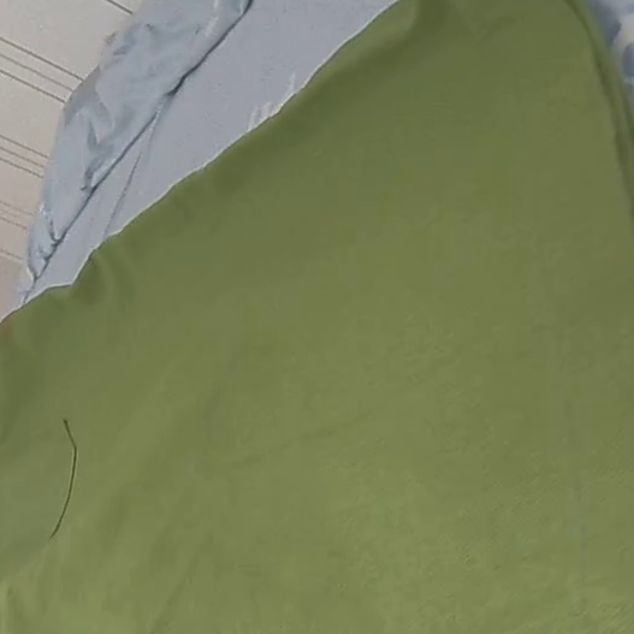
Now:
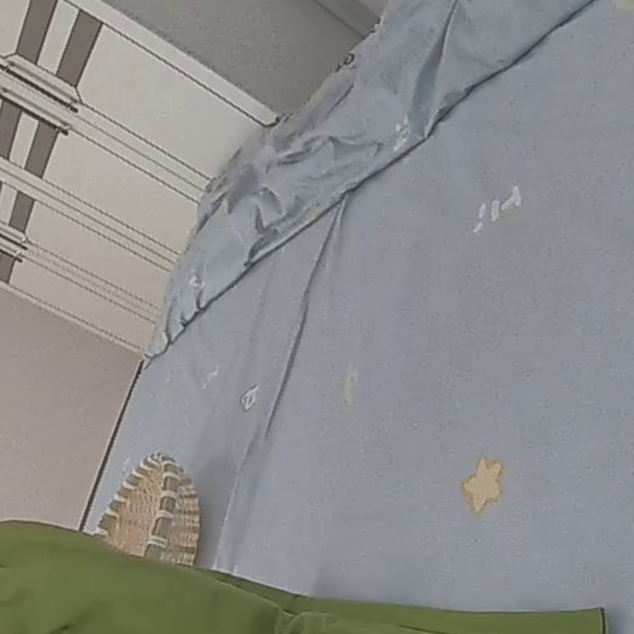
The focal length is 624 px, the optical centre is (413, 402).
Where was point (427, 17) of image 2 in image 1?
out of view
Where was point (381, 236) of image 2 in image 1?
[174, 159]
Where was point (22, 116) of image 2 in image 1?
out of view
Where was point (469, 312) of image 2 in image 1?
hidden
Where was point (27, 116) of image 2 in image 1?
out of view
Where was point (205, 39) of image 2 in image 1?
out of view
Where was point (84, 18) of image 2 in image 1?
out of view
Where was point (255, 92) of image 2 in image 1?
out of view
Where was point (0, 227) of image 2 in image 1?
out of view
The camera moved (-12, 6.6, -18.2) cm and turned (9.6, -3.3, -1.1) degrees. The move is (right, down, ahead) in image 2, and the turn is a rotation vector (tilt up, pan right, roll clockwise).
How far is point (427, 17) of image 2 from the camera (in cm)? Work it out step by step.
Same point in image 1: out of view, so can't triangulate
Depth ≈ 70.6 cm
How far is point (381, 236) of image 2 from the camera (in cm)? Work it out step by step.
Same point in image 1: (174, 159)
Lens distortion: too large to triangulate
Depth ≈ 66.3 cm
